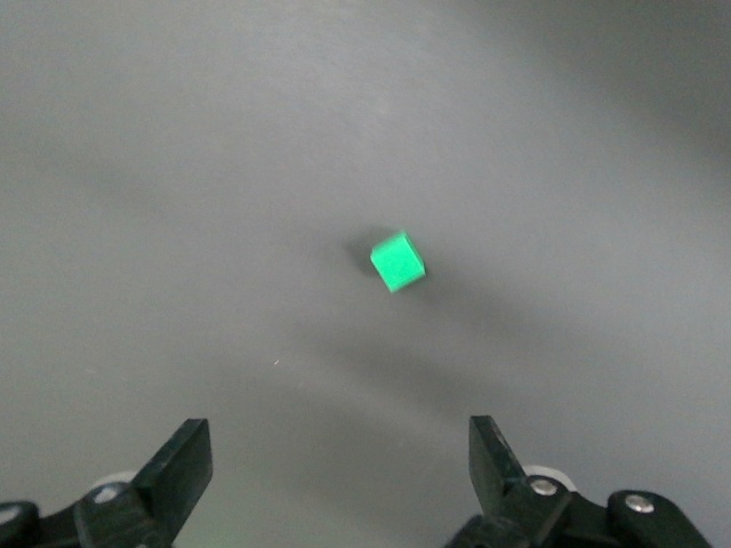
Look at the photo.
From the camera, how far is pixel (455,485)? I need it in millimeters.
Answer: From the viewpoint of this photo, pixel (455,485) is 482 millimeters away.
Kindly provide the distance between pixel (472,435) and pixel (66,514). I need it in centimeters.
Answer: Measured in 3D, the distance from pixel (472,435) to pixel (66,514) is 11.6 centimeters.
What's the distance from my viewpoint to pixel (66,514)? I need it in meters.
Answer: The distance from the camera to pixel (66,514) is 0.107 meters.
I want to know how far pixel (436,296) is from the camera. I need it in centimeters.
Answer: The estimated depth of pixel (436,296) from the camera is 42.3 centimeters.
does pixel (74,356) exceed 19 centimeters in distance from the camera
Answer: Yes.
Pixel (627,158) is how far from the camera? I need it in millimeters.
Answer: The camera sees pixel (627,158) at a depth of 377 millimeters.
